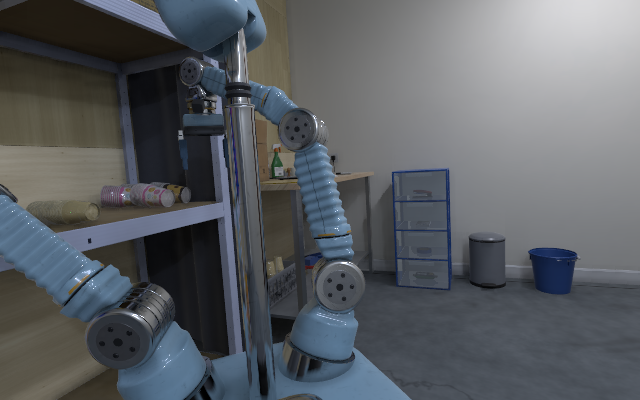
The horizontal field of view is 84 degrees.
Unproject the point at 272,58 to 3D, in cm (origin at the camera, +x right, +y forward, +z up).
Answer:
(-39.7, 296.1, 118.3)

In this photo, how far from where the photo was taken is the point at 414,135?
291.9 cm

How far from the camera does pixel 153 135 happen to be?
170.5 centimetres

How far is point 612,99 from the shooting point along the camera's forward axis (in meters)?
2.412

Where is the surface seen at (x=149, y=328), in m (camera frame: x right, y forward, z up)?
(-0.281, 0.583, -0.212)

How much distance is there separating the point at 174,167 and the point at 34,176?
53.5cm

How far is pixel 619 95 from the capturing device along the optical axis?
2.396 meters

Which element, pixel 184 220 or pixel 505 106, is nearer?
pixel 184 220

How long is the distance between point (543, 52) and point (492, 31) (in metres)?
0.386

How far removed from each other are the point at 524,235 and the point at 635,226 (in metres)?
0.674

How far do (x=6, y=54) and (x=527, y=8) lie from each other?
301.1 cm

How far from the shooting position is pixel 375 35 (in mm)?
2946

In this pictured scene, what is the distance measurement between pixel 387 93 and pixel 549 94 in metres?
1.169

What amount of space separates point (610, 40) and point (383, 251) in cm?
219.6

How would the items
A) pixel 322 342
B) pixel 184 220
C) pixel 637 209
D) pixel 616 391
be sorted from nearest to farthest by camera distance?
pixel 322 342, pixel 184 220, pixel 616 391, pixel 637 209

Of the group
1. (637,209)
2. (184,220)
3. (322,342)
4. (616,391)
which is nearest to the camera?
(322,342)

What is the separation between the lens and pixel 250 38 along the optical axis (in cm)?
60.4

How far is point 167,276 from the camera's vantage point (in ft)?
5.846

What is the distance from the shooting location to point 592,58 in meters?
2.428

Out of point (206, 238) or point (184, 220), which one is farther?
point (206, 238)

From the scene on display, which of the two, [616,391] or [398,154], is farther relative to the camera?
[398,154]

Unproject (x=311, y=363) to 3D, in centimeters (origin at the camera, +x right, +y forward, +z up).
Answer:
(-1.7, 70.7, -32.6)

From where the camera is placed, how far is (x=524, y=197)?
267.2cm
